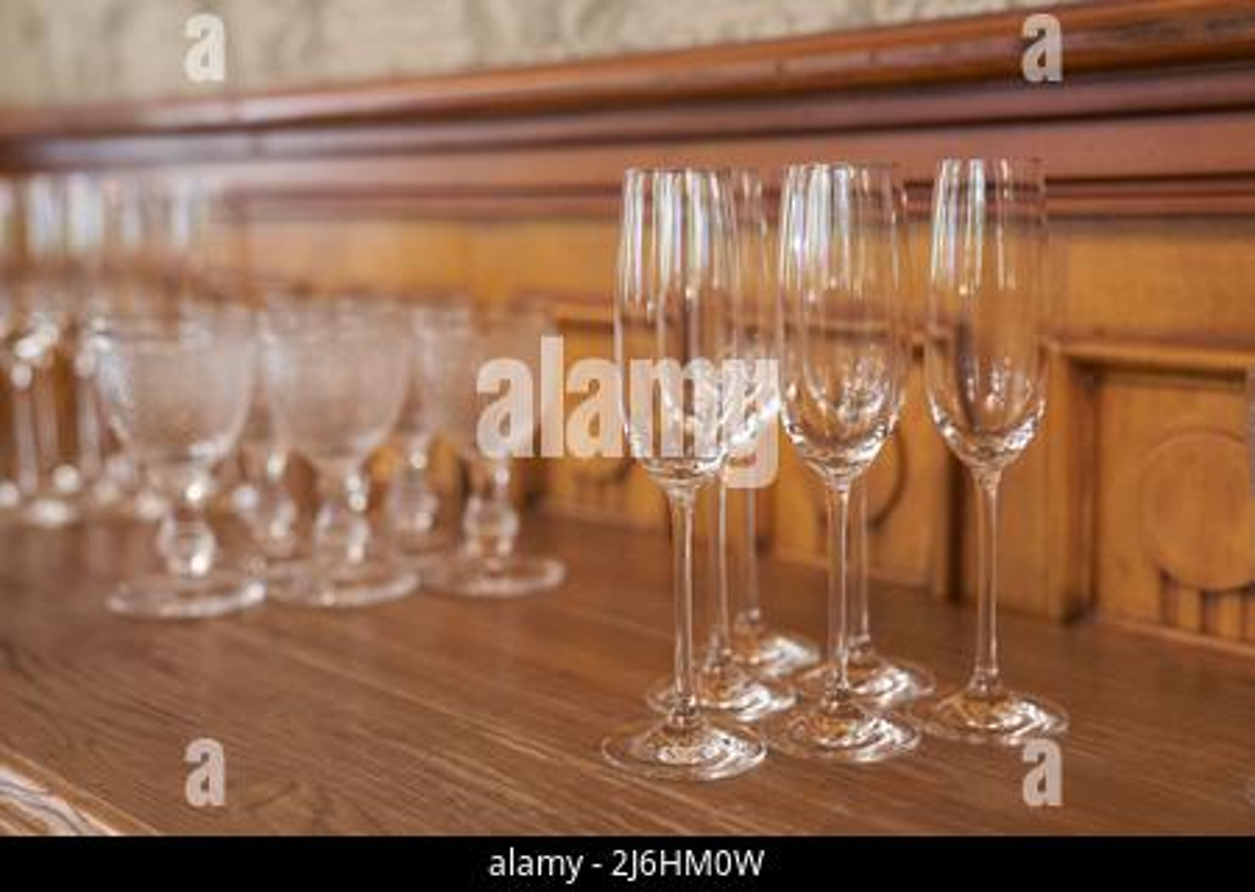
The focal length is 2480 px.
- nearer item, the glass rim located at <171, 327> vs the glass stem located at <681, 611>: the glass stem
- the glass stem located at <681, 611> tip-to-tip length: 9.4 cm
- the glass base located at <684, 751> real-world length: 6.3 cm
